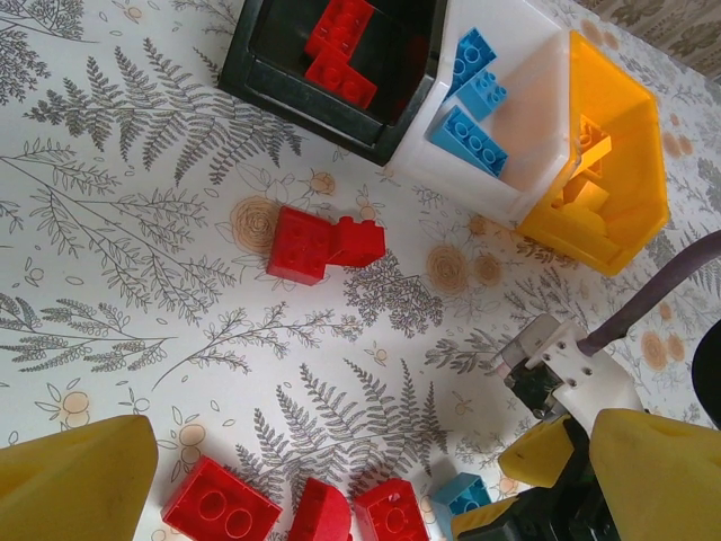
I'm checking: point (x=123, y=120) further than 0.6 m from the camera? Nope
Depth estimate for the orange bin seen at (x=637, y=147), please. Use m. 0.410
what is distance of point (x=539, y=338) to the camera
Use m. 0.209
Is point (x=233, y=327) farther from the camera than point (x=551, y=103)? Nope
From the camera's point of view, how much farther is point (x=641, y=183) than point (x=32, y=311) in m? 0.179
At what distance from the camera does point (x=224, y=349) appear in m? 0.252
How far is point (x=641, y=183) from the orange bin seen at (x=637, y=147) in m? 0.042
